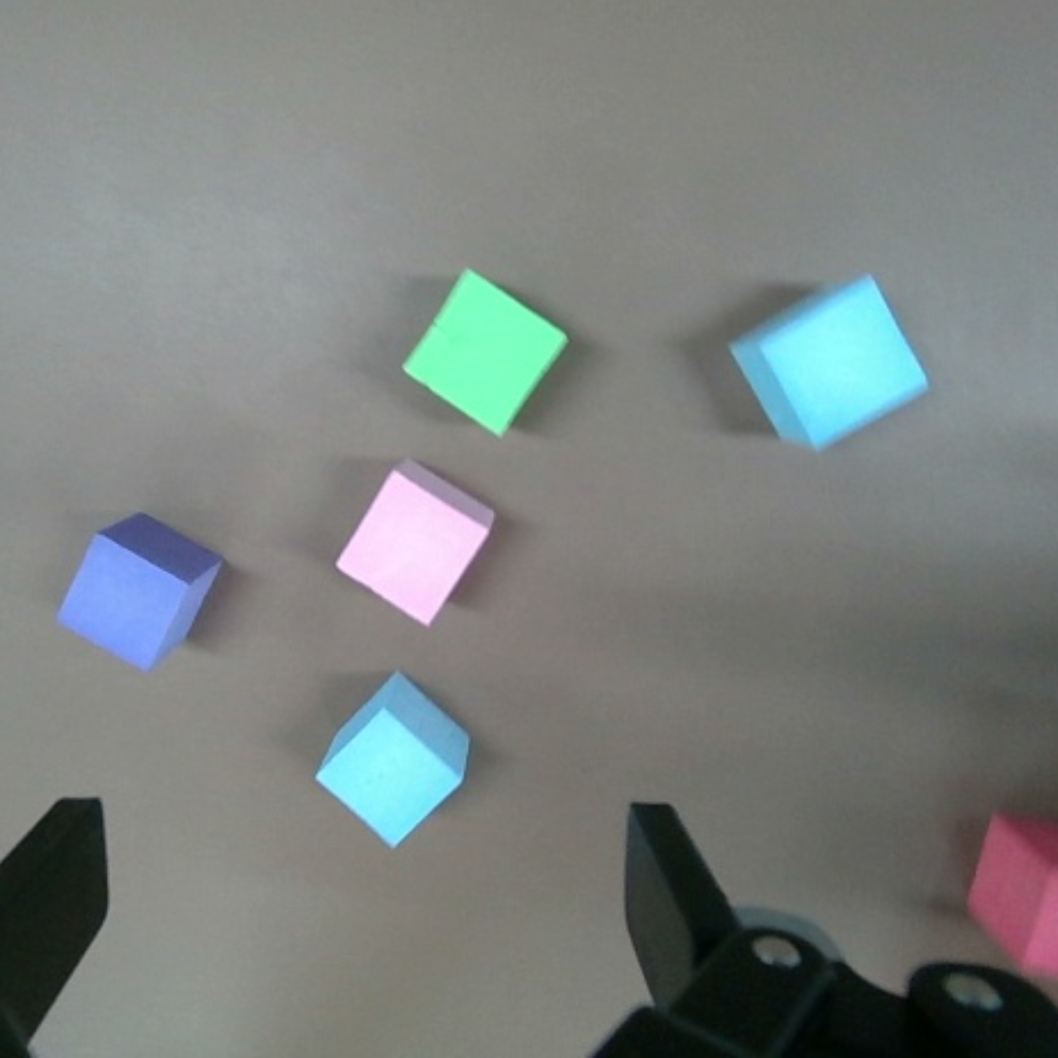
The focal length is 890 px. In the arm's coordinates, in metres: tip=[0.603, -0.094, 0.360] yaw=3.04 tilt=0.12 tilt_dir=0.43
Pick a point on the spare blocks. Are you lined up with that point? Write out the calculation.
Spare blocks: pixel (414, 544)
Spot straight below the gripper: (460, 550)
Error right in the picture ≈ -0.024 m
Error up in the picture ≈ 0.004 m
Picture right, in the arm's axes = (cos(yaw), sin(yaw)) = (cos(3.04), sin(3.04)) = (-0.995, 0.101)
Picture up, in the arm's axes = (-sin(yaw), cos(yaw)) = (-0.101, -0.995)
Move = error right × picture right + error up × picture up = -0.024 × (-0.995, 0.101) + 0.004 × (-0.101, -0.995) = (0.023, -0.006) m
Target = tip + move = (0.603, -0.094) + (0.023, -0.006) = (0.626, -0.100) m
Distance to move = √(0.023² + (-0.006)²) = 0.024 m
Lined up (within 0.02 m)? 0.024 ≥ 0.02, so no
